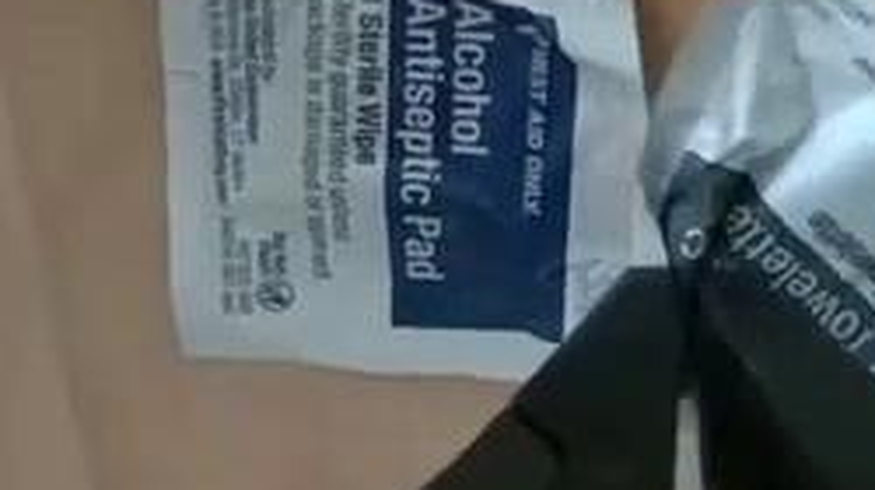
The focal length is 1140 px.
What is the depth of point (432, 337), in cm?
11.4
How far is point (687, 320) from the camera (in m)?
0.097
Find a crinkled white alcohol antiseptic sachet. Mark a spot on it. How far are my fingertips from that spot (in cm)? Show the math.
Where the fingertips would meet: at (701, 342), depth ≈ 11.0 cm
Crinkled white alcohol antiseptic sachet: at (397, 47), depth ≈ 10.9 cm
Ahead = object depth - fingertip depth = 10.9 - 11.0 = -0.1 cm
Right of the fingertips ≈ -2.9 cm
Down from the fingertips ≈ -2.8 cm
Straight-line distance = √(ahead² + right² + down²) = √((-0.1)² + (-2.9)² + (-2.8)²) = 4.0 cm
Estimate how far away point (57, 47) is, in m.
0.114
